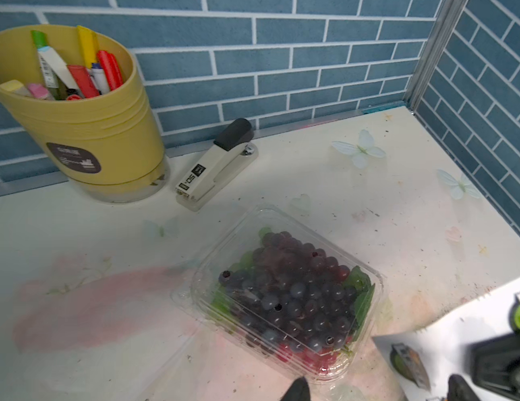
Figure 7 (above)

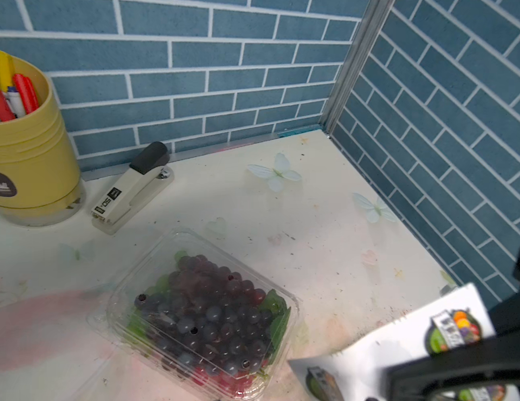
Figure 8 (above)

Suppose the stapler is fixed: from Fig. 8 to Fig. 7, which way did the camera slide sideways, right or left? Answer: left
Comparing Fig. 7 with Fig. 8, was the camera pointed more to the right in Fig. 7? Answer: no
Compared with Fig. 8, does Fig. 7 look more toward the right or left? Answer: left
